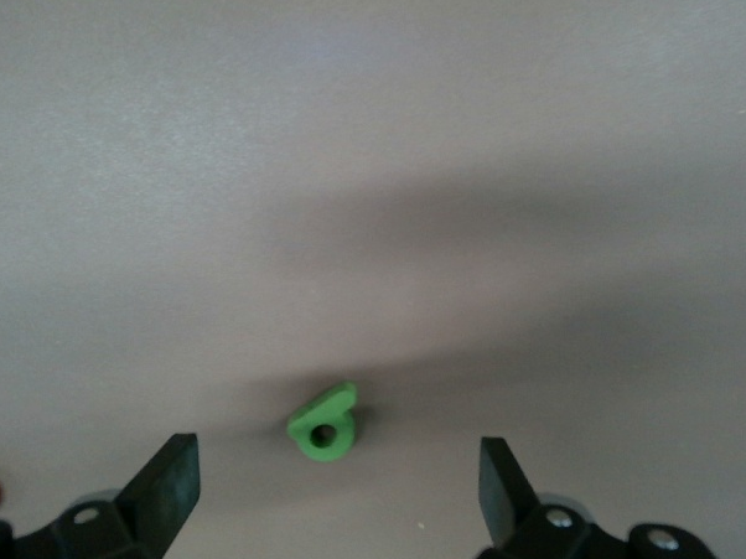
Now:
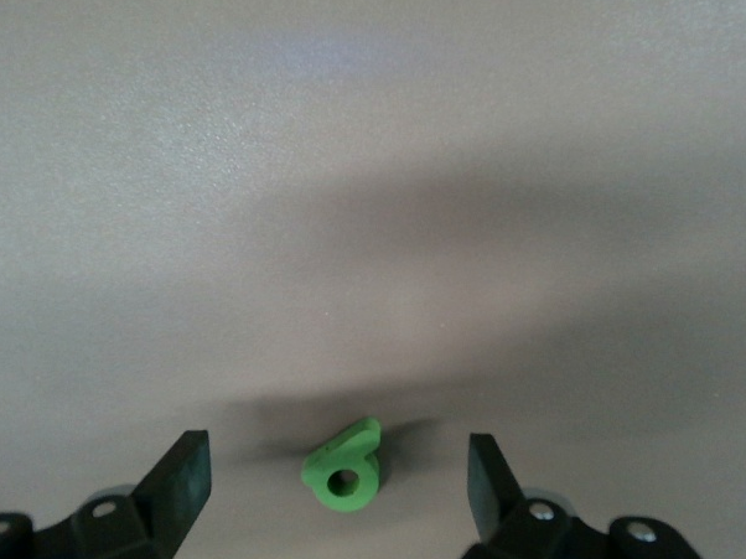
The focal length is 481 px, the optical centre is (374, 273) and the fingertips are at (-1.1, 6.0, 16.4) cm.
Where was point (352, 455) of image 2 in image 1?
[332, 412]
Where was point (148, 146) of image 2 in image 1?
[163, 144]
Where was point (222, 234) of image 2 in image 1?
[225, 222]
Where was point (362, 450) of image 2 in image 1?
[340, 408]
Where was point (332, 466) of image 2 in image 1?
[314, 422]
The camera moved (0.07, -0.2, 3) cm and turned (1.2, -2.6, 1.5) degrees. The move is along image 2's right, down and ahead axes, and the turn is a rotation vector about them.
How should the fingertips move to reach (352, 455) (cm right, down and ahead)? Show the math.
Match in image 1: (332, 412)
Lens distortion: small
With the camera's turn undone = (332, 412) rotated by (-1.2, 2.6, -1.5) degrees = (358, 423)
Parallax in y = 423 − 455 = -32 px
Pixels from centre = 423 − 273 = 150 px
Depth = (focal length × move down − pixels from centre × move ahead) / parallax = (481 × (-0.2) − 150 × 3) / (-32) = (-96.2 − 450) / (-32) = -546.2 / (-32) = 17.1 cm
Right of the camera = (x − centre x) × depth / focal length = (352 − 374) × 17.1 / 481 = -0.8 cm
Down from the camera = (y − centre y) × depth / focal length = (455 − 273) × 17.1 / 481 = 6.5 cm
From the fingertips = (right, down, depth) − fingertips = (-0.8, 6.5, 17.1) − (-1.1, 6.0, 16.4) = (0.3, 0.5, 0.7) cm
Is that point where the fingertips would close? maybe
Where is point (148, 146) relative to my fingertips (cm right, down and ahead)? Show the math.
Match in image 1: (163, 144)
Lens distortion: small
With the camera's turn undone = (163, 144) rotated by (-1.2, 2.6, -1.5) degrees = (186, 162)
Parallax in x = 186 − 148 = 38 px
Pixels from centre = 186 − 374 = -188 px
Depth = (focal length × move right − pixels from centre × move ahead) / parallax = (481 × 0.07 − (-188) × 3) / 38 = (33.67 − (-564)) / 38 = 597.67 / 38 = 15.7 cm
Right of the camera = (x − centre x) × depth / focal length = (148 − 374) × 15.7 / 481 = -7.4 cm
Down from the camera = (y − centre y) × depth / focal length = (146 − 273) × 15.7 / 481 = -4.1 cm
From the fingertips = (right, down, depth) − fingertips = (-7.4, -4.1, 15.7) − (-1.1, 6.0, 16.4) = (-6.3, -10.1, -0.7) cm
Is that point where the fingertips would close? no
